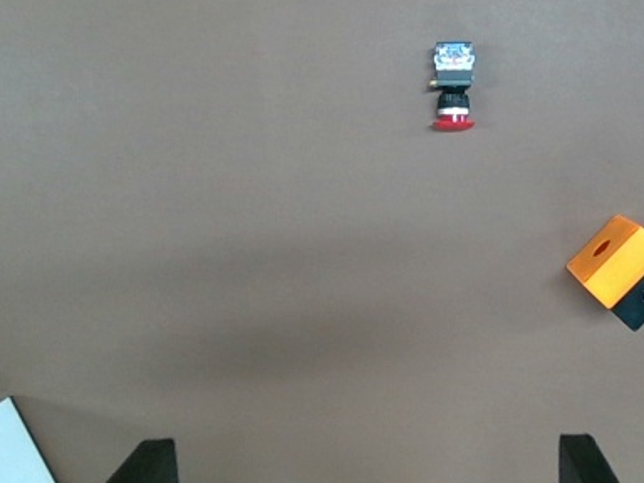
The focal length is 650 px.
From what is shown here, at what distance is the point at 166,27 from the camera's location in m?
0.632

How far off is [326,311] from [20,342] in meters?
0.319

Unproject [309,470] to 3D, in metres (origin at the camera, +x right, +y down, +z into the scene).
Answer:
(-0.011, 0.239, 0.697)

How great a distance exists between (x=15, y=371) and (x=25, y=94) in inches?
11.23

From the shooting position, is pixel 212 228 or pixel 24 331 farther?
pixel 24 331

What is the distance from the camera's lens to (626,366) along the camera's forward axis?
2.039 ft

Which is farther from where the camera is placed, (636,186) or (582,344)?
(582,344)

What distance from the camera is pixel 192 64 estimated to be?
0.635m

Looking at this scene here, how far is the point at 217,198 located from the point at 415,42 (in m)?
0.245

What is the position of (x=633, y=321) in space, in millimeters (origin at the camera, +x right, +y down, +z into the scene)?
(273, 71, 541)

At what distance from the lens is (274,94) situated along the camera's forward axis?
62.8 centimetres

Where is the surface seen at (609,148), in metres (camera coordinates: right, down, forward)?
(0.274, -0.088, 0.585)

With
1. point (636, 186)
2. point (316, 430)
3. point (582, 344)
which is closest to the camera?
point (636, 186)

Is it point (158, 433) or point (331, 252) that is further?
point (158, 433)

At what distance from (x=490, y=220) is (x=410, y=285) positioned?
0.102 meters

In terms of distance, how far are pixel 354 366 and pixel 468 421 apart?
13.0 cm

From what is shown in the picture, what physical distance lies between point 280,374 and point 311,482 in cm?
12.2

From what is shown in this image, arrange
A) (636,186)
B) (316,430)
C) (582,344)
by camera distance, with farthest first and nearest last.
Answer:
(316,430), (582,344), (636,186)

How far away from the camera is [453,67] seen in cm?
56.8

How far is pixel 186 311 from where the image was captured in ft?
2.243

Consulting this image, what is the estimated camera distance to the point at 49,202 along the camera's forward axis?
0.684 meters

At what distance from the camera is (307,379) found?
2.224ft

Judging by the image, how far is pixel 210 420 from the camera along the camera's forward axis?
27.68 inches
